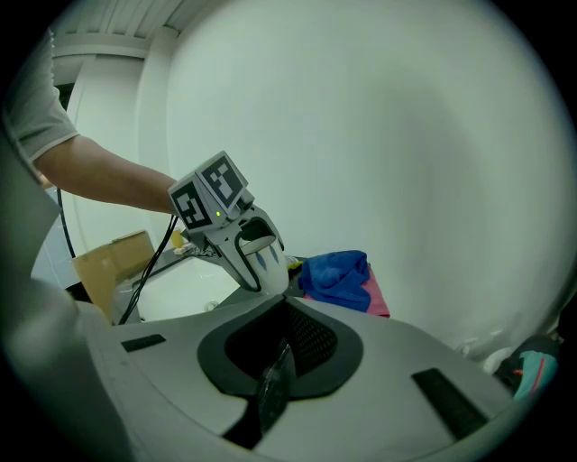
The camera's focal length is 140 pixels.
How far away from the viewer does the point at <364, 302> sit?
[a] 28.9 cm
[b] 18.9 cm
b

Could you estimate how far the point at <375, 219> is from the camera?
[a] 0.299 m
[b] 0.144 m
a

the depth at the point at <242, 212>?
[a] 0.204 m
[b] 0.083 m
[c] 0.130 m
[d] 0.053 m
a

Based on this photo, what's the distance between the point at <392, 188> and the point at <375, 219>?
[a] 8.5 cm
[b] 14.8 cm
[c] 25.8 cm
a

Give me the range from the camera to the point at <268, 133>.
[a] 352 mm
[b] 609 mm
a

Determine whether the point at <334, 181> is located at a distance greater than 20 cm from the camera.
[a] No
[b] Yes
b

